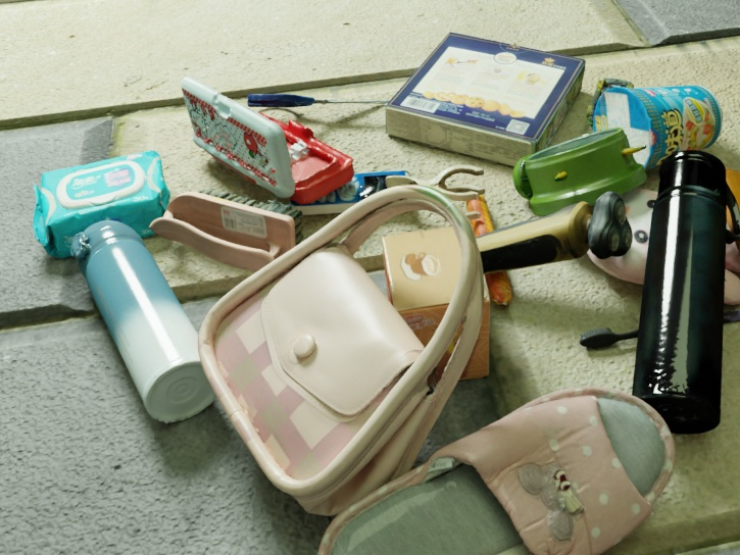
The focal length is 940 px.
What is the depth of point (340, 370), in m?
0.654
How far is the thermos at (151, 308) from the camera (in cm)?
81.6
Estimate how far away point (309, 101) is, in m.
1.076
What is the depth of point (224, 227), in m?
0.866
